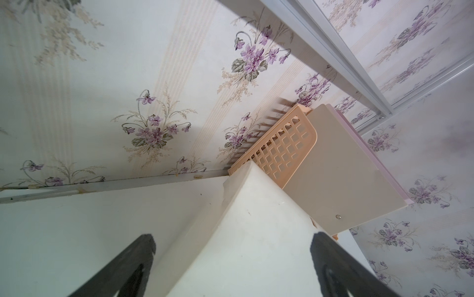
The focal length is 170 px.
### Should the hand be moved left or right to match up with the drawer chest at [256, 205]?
right

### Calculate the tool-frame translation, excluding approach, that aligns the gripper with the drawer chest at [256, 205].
2.6 cm to the right / 5.5 cm down

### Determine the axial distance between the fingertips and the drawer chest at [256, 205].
8.0 cm

